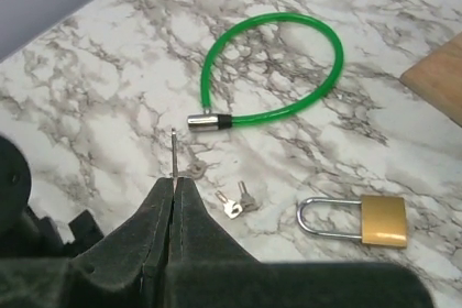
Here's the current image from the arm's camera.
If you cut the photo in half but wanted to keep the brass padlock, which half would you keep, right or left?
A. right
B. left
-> A
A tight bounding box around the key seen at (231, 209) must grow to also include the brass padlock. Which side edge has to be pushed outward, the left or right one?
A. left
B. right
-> B
